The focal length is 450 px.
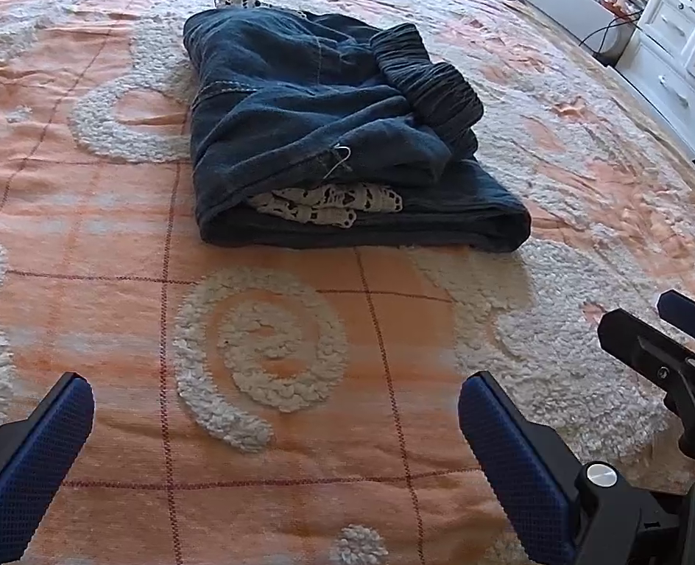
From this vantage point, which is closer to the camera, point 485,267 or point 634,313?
point 485,267

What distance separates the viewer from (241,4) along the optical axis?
0.883ft

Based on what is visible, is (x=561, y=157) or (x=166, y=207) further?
(x=561, y=157)

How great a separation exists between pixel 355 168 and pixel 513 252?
4.83 inches

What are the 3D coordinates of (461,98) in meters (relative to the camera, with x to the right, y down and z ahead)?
(0.060, -0.092, 0.213)

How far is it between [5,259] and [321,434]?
0.449ft

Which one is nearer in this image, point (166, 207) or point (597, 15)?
point (166, 207)

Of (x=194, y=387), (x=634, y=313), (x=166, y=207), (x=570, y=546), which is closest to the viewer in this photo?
(x=570, y=546)

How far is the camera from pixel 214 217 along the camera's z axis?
0.17 meters

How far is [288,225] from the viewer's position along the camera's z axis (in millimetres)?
193

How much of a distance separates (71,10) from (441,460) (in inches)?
16.16

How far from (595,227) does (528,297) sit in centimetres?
13.5

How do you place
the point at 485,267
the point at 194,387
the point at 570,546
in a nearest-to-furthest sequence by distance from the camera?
the point at 570,546
the point at 194,387
the point at 485,267

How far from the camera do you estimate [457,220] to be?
22.6 cm

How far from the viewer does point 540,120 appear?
1.367 feet

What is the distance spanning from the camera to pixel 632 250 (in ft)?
1.03

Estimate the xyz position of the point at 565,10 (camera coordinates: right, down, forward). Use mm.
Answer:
(958, -1083, 1483)

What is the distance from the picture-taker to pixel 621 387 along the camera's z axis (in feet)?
0.68

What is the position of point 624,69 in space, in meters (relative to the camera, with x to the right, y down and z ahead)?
(1.062, -0.742, 1.313)

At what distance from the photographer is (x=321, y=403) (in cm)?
15.3

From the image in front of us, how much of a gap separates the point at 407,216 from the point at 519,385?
9.4cm

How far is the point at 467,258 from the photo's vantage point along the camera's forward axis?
228 mm

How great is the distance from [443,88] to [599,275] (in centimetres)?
16.0
